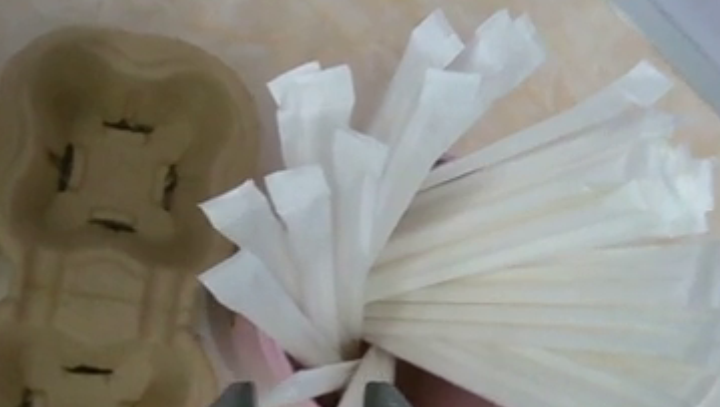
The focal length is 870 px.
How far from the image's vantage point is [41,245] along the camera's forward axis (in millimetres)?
340

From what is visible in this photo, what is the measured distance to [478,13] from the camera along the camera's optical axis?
1.597 ft

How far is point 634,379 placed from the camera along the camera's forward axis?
249 millimetres

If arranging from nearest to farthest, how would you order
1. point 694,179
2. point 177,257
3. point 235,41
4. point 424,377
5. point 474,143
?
point 694,179 < point 424,377 < point 177,257 < point 235,41 < point 474,143

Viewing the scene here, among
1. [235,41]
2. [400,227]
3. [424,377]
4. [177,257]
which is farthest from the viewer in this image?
[235,41]

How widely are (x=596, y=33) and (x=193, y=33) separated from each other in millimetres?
229

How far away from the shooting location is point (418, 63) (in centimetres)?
23.4

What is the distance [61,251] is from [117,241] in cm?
2.7

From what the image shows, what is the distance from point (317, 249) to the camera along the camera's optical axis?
0.785ft

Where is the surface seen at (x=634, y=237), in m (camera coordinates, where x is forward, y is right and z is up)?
(0.249, 0.078, -0.010)

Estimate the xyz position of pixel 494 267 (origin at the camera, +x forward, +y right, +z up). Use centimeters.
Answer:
(28.8, 4.4, -2.2)

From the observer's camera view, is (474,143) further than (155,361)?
Yes

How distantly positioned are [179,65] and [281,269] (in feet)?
0.511

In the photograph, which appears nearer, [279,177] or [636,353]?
[279,177]

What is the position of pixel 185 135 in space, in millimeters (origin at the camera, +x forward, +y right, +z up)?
(391, -79, 30)

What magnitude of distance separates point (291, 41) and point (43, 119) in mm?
146

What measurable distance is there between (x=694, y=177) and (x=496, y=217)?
0.062 meters

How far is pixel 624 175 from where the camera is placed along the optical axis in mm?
244

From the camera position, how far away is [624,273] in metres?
0.253

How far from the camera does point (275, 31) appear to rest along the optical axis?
451mm

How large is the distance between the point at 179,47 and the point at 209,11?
0.296 feet

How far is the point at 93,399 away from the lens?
0.369 m

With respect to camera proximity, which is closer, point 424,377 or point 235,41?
point 424,377
